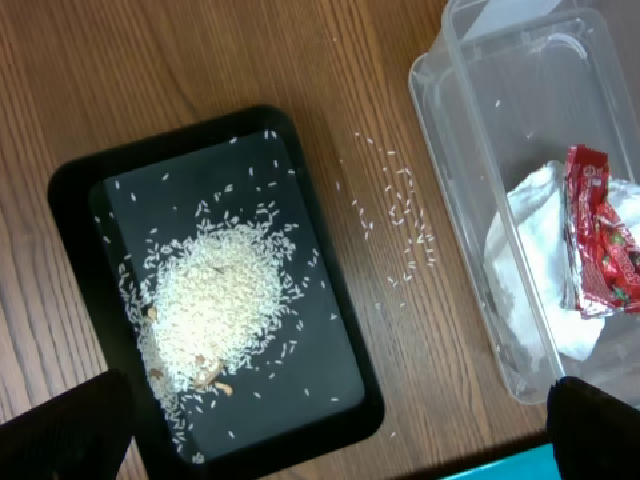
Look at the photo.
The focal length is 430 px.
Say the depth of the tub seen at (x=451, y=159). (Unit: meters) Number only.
0.368

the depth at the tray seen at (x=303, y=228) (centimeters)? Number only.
36.7

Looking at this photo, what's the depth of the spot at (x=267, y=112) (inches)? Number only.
13.6

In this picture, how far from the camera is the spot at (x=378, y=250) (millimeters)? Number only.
373

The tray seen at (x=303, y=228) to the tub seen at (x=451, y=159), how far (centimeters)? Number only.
14.1

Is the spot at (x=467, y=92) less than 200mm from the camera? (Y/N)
N

